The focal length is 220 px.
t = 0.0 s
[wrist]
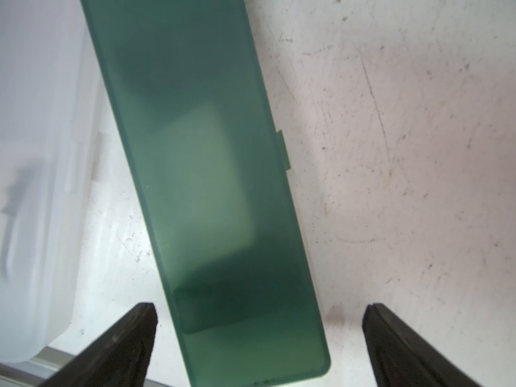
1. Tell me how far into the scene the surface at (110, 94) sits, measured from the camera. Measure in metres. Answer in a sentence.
I'd say 0.107 m.
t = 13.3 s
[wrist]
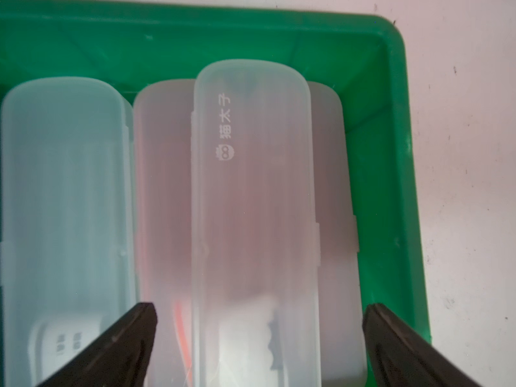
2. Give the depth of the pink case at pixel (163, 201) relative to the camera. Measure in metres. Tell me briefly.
About 0.150 m.
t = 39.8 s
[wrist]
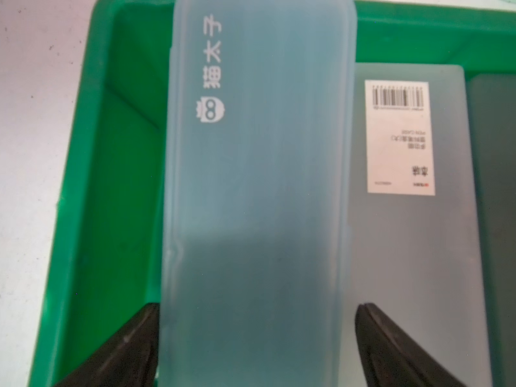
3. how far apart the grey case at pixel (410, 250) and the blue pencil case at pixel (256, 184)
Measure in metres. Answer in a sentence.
The distance is about 0.092 m.
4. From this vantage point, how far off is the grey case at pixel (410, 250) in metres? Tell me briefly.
Around 0.112 m.
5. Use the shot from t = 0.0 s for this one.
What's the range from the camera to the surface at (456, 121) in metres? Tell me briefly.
0.109 m from the camera.
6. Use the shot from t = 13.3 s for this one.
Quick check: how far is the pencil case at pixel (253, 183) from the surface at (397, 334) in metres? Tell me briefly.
Best guess: 0.098 m.
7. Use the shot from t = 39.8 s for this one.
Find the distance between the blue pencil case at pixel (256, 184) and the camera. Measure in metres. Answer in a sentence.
It's roughly 0.088 m from the lens.
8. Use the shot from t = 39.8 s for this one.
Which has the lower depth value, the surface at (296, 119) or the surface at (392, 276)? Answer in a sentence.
The surface at (296, 119) is nearer the lens.
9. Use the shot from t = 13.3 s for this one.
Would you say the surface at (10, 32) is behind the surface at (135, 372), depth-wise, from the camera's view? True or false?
true
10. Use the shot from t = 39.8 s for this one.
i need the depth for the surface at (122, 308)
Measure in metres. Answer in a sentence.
It's 0.128 m away.
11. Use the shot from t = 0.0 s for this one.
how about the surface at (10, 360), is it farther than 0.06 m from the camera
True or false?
true
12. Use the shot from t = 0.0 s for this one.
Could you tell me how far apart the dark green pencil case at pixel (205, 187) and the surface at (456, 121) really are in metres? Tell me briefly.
About 0.133 m.
